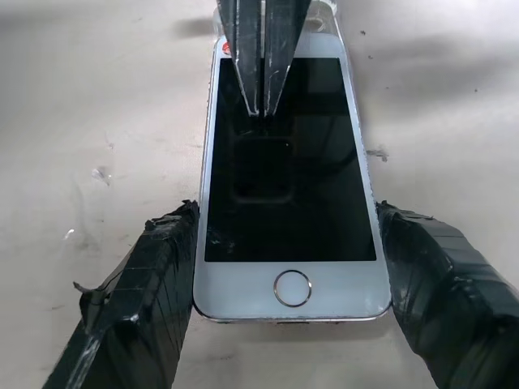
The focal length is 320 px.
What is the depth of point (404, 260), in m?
0.079
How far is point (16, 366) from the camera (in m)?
0.094
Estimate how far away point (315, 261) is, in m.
0.091
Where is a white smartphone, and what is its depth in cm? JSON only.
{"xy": [289, 246], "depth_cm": 9.3}
